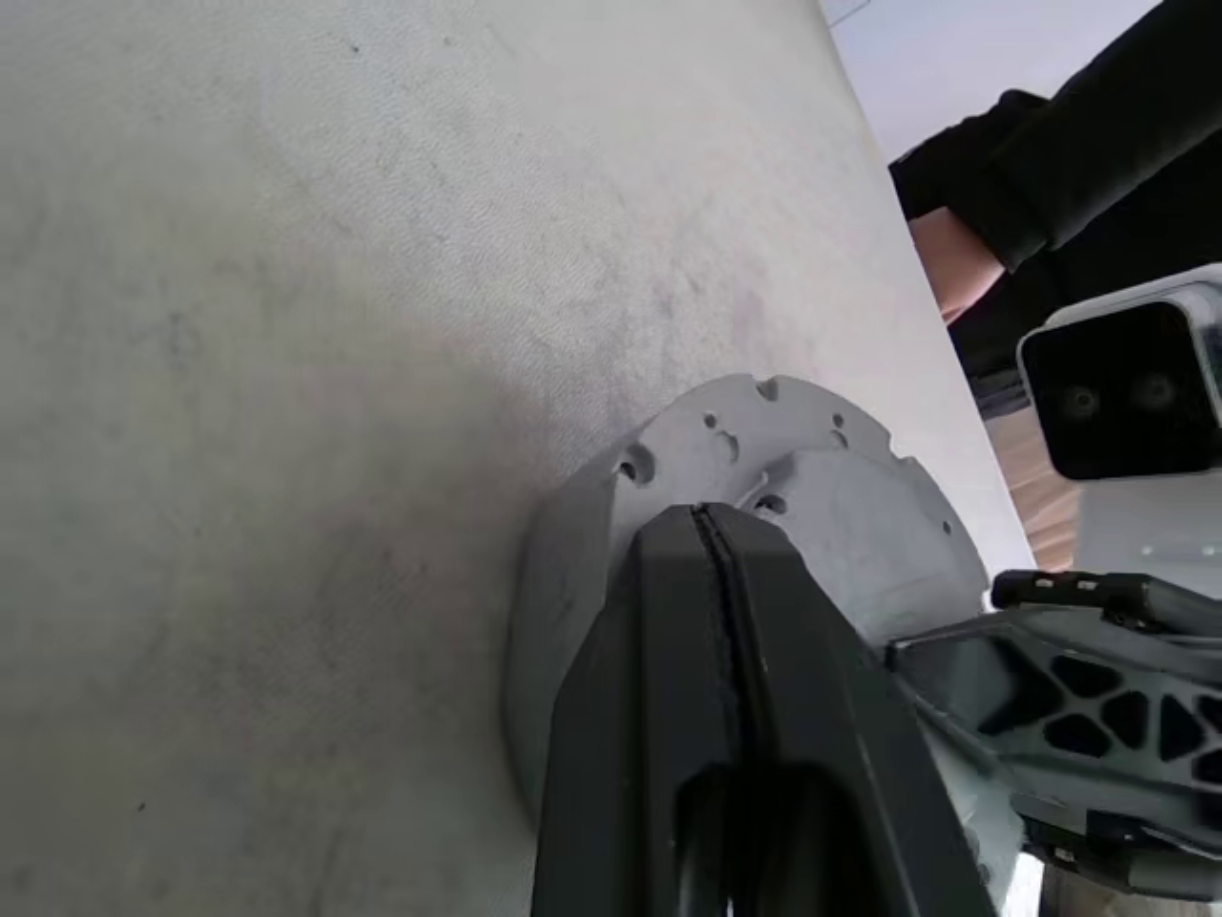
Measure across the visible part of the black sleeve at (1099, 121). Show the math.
Actual size ≈ 9.2 cm
Edge pixels: (1067, 83), (1147, 178)
Size in the image = √((1147 − 1067)² + (178 − 83)²) = 124 px
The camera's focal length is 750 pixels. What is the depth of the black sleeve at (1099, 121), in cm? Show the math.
Distance = focal length × actual size ÷ size in the image = 750 × 9.2 ÷ 124 = 55.6 cm
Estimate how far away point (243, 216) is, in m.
0.105
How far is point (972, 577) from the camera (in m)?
0.145
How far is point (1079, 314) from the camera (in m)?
0.180
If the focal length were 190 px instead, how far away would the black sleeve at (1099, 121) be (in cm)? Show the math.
Distance = focal length × actual size ÷ size in the image = 190 × 9.2 ÷ 124 = 14.1 cm
